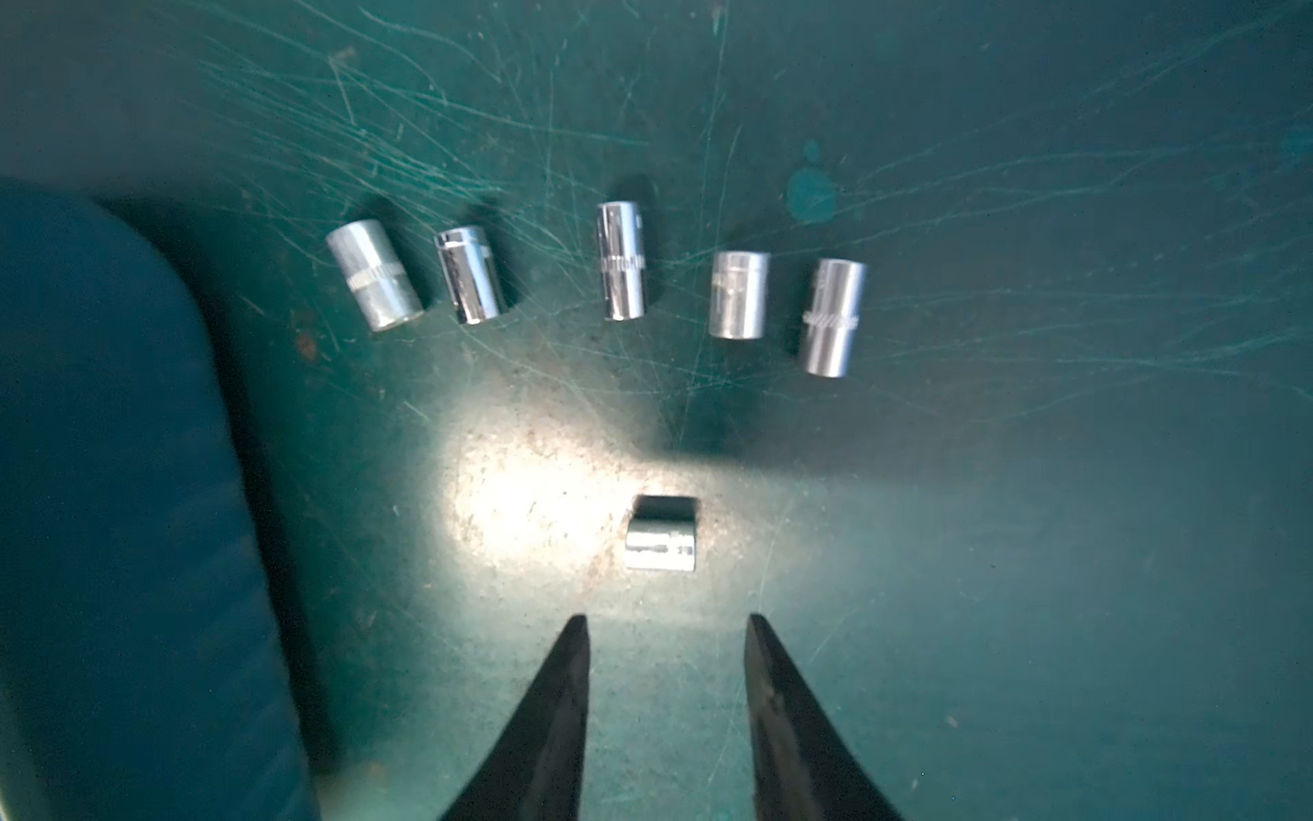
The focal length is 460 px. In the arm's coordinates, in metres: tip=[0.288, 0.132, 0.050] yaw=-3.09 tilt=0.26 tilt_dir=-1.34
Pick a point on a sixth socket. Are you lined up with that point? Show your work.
Sixth socket: at (660, 543)
Going straight down, the gripper lands at: (661, 575)
Error right in the picture: about -0.001 m
Error up in the picture: about 0.008 m
Picture right, in the arm's axes = (cos(yaw), sin(yaw)) = (cos(-3.09), sin(-3.09)) = (-0.999, -0.052)
Picture up, in the arm's axes = (-sin(yaw), cos(yaw)) = (0.052, -0.999)
Move = error right * picture right + error up * picture up = -0.001 * (-0.999, -0.052) + 0.008 * (0.052, -0.999) = (0.001, -0.008) m
New position = tip + move = (0.288, 0.132) + (0.001, -0.008) = (0.289, 0.124) m
Length of the move = sqrt(0.001^2 + (-0.008)^2) = 0.008 m
Lined up (within 0.02 m)? 0.008 < 0.02, so yes
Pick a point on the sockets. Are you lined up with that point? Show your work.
Sockets: at (623, 258)
Going straight down, the gripper lands at: (661, 575)
Error right in the picture: about -0.009 m
Error up in the picture: about 0.077 m
Picture right, in the arm's axes = (cos(yaw), sin(yaw)) = (cos(-3.09), sin(-3.09)) = (-0.999, -0.052)
Picture up, in the arm's axes = (-sin(yaw), cos(yaw)) = (0.052, -0.999)
Move = error right * picture right + error up * picture up = -0.009 * (-0.999, -0.052) + 0.077 * (0.052, -0.999) = (0.013, -0.076) m
New position = tip + move = (0.288, 0.132) + (0.013, -0.076) = (0.301, 0.056) m
Length of the move = sqrt(0.013^2 + (-0.076)^2) = 0.077 m
Lined up (within 0.02 m)? 0.077 >= 0.02, so no
